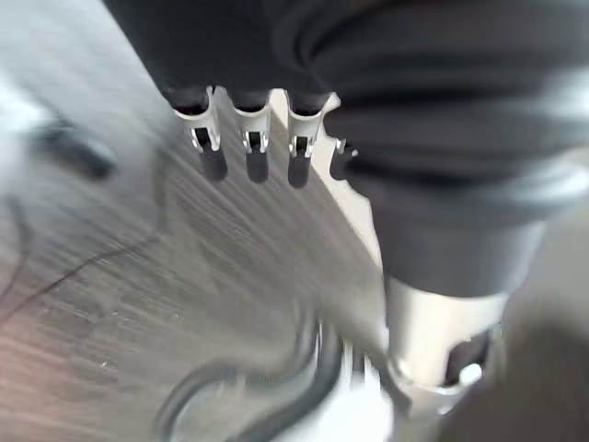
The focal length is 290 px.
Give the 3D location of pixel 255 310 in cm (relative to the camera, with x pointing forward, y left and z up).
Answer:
(84.9, 13.4, -21.6)

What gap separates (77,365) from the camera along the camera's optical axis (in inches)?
24.55

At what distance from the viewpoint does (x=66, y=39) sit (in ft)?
1.438

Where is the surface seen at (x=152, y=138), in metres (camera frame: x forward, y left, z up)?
(0.556, 0.286, 0.191)

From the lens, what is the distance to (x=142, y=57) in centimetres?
6.2

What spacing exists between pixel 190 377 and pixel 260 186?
56.2cm

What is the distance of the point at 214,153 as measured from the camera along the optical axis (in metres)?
0.158

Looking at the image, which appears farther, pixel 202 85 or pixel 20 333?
pixel 20 333

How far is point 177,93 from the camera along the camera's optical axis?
83 mm

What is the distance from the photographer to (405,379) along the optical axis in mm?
160

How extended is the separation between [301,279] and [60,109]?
26.98 inches

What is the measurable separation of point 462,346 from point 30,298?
0.705m

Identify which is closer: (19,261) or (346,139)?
(346,139)

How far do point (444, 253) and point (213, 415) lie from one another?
1.053 meters

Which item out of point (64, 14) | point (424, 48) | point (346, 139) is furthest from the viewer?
point (64, 14)

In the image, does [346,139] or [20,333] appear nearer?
[346,139]

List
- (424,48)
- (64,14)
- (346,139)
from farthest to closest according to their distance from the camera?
(64,14)
(346,139)
(424,48)

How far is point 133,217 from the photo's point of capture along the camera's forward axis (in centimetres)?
58.4

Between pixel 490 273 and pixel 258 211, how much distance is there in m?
0.695

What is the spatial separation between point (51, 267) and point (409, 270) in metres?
0.674

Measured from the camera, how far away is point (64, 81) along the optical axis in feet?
1.495

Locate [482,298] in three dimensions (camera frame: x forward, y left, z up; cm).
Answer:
(7.3, -4.6, -1.5)

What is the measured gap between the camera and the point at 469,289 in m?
0.072
